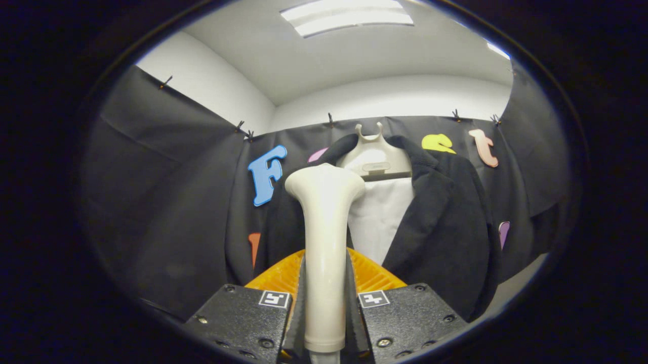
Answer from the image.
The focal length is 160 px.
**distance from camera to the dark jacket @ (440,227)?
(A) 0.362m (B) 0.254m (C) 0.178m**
C

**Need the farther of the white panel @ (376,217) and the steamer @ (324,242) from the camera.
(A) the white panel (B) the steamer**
A

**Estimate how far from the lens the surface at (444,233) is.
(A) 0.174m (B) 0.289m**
A

